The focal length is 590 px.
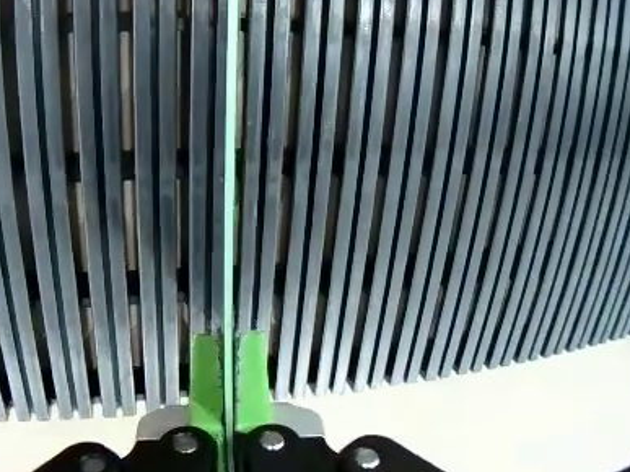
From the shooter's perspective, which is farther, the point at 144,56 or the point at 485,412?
the point at 485,412

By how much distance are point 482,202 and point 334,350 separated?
7.6 cm

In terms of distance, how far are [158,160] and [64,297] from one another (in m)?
0.054

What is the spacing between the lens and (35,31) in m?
0.138

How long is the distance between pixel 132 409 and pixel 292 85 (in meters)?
0.125

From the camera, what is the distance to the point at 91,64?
0.477 ft

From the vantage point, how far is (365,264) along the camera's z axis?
0.201 metres

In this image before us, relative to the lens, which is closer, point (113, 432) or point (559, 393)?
point (113, 432)

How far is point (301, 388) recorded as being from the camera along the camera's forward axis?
218mm

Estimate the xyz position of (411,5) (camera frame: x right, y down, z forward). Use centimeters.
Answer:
(3.0, -6.8, 16.6)

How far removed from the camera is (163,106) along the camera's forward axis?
155 mm

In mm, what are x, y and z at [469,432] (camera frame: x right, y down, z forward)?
(82, 102, 291)

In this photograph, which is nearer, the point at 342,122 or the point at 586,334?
the point at 342,122

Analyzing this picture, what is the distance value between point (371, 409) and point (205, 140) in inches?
6.00

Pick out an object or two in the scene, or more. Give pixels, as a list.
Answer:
- PCB [231, 135]

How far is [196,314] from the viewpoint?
0.617 feet

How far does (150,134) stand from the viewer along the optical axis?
15.8cm

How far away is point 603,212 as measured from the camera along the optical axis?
22.9 cm
